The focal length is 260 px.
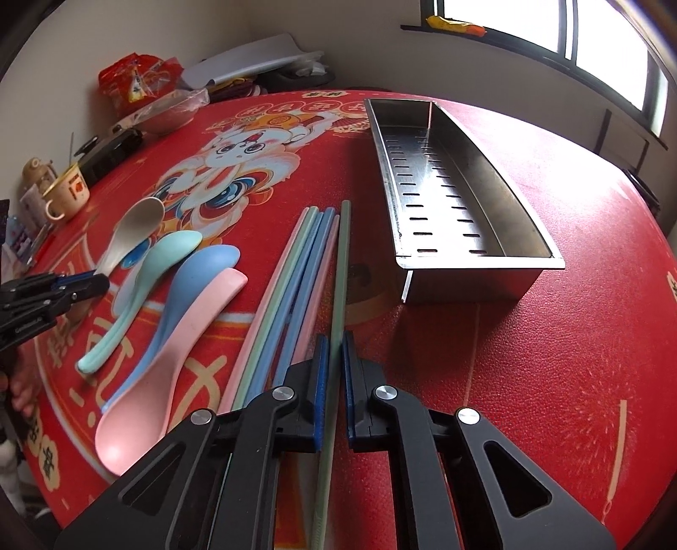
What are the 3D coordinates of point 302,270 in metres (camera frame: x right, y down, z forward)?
(-0.019, -0.006, 0.157)

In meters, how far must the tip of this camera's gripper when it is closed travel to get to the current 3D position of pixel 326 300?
0.032

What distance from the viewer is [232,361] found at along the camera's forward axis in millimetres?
130

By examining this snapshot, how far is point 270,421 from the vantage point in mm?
64

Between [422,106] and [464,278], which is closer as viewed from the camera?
[464,278]

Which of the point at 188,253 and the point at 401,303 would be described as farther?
the point at 188,253

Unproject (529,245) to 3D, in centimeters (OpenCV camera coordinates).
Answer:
(11.8, -2.1, 12.4)

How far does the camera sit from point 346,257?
0.162 meters

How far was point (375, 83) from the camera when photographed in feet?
3.140

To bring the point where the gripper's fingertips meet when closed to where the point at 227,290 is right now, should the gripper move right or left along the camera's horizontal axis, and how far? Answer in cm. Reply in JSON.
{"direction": "left", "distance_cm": 6.3}

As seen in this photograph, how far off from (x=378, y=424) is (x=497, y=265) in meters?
0.086

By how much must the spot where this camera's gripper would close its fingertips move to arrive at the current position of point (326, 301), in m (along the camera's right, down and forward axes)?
(-0.005, -0.025, 0.019)

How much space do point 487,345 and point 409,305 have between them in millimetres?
50

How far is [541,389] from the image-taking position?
0.326 feet

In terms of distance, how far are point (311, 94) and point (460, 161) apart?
0.410 metres

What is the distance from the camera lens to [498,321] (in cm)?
12.8

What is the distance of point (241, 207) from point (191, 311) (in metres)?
0.118

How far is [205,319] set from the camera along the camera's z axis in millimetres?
129

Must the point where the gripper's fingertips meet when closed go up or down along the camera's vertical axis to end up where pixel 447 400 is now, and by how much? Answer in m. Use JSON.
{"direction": "down", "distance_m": 0.021}

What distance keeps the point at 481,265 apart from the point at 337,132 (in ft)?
0.893

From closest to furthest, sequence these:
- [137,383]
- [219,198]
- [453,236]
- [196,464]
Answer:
[196,464]
[137,383]
[453,236]
[219,198]

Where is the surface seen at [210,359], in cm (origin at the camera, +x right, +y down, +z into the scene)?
(-7.0, 4.4, 13.2)

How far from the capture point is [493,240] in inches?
6.47

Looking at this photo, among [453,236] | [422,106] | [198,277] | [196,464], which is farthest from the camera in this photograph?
[422,106]

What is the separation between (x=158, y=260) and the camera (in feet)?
0.535

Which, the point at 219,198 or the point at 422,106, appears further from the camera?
the point at 422,106

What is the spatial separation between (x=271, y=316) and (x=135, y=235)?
6.99 inches
